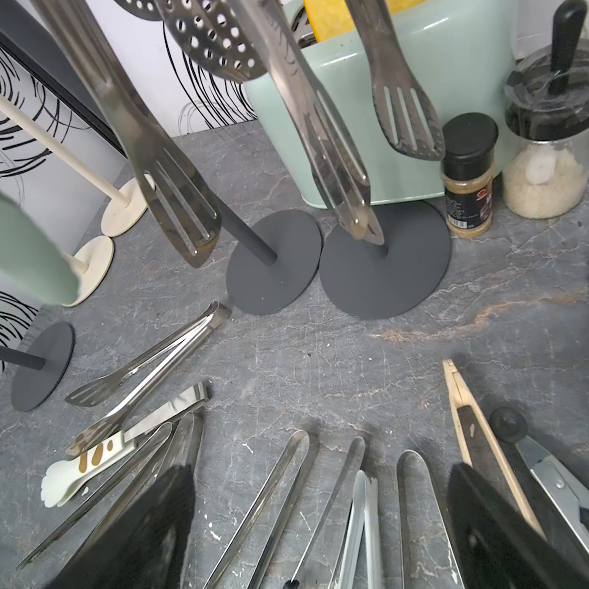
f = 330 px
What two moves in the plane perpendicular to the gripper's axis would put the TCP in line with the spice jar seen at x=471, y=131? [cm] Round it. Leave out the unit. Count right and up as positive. [11, 8]
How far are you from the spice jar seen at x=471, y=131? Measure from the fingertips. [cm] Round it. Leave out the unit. 24
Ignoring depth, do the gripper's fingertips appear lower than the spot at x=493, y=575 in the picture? no
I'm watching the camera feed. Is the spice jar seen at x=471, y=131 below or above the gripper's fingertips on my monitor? above
